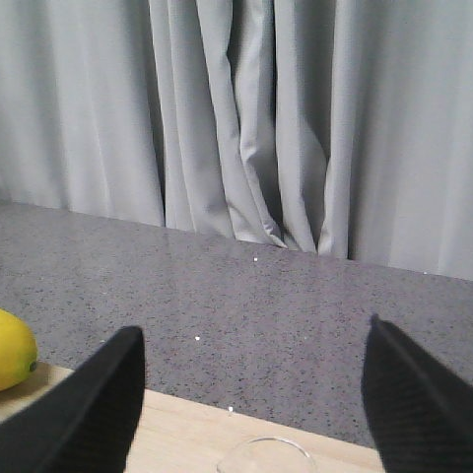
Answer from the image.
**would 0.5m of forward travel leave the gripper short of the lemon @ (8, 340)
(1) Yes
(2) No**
2

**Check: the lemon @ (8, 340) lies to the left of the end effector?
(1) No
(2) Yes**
2

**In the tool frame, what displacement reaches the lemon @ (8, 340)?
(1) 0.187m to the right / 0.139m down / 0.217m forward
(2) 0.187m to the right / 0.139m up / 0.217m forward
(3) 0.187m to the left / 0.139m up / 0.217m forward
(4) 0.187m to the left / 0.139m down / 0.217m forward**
4

